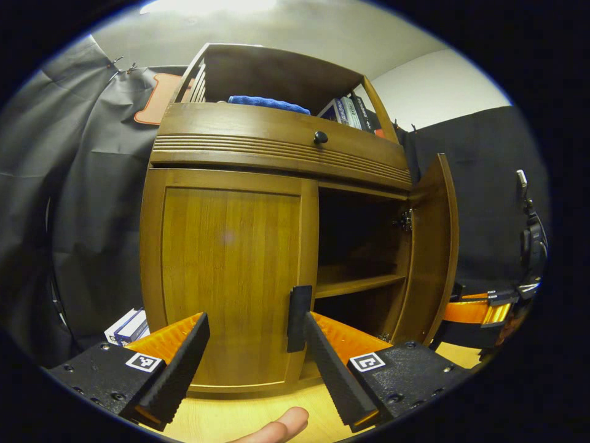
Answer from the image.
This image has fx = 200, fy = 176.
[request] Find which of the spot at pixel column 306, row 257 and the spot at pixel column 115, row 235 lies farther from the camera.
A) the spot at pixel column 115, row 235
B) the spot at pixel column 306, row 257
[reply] A
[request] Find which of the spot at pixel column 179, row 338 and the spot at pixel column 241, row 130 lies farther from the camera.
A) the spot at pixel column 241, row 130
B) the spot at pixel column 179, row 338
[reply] A
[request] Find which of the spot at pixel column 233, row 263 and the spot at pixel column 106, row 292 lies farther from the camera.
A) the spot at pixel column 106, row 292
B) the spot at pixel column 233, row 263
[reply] A
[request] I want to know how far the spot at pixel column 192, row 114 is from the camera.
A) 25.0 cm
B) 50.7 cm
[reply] A
